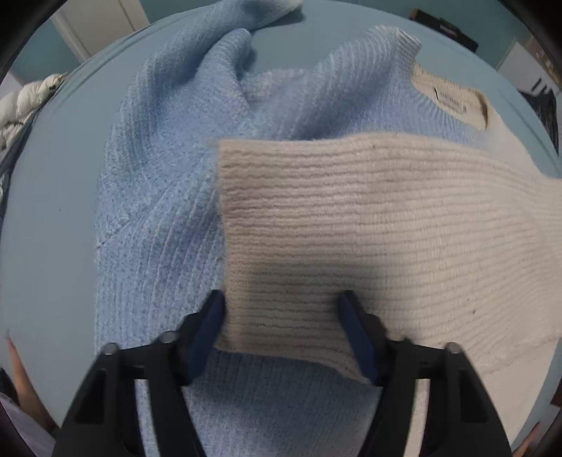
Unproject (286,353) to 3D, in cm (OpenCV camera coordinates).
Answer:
(0.1, 6.1, 10.3)

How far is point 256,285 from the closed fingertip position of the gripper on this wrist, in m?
0.028

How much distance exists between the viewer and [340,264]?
106mm

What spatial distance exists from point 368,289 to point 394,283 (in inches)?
0.60

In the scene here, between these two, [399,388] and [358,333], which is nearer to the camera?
[399,388]

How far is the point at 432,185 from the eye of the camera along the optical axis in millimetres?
108

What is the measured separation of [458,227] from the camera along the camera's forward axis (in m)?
0.104

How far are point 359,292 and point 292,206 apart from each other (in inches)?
2.21

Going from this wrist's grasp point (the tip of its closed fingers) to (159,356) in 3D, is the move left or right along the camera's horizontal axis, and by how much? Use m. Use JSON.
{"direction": "left", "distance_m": 0.044}

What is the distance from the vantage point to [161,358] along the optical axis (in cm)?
5.6

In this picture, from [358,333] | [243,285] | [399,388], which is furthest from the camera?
[243,285]

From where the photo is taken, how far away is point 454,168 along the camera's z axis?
109mm

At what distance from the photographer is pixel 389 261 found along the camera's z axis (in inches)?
4.10

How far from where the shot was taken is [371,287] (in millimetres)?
104

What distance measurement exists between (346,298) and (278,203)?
0.058 m

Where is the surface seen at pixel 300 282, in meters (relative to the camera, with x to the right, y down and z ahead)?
(0.008, 0.023, 0.107)

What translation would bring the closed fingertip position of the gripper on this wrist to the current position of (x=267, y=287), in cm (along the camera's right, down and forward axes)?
(-1.0, -1.1, -2.1)

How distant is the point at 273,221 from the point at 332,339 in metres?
0.069

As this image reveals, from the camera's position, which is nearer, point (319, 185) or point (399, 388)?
point (399, 388)

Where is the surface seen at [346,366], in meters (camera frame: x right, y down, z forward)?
(0.033, 0.069, 0.098)

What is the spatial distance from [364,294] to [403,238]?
0.121 feet

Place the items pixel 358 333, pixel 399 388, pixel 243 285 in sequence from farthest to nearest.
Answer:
pixel 243 285
pixel 358 333
pixel 399 388

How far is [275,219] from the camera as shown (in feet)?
0.362

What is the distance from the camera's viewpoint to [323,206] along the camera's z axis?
0.110m

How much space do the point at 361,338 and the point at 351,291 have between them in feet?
0.094

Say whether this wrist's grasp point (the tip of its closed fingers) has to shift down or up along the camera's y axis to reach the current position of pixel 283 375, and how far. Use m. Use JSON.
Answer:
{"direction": "down", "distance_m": 0.040}
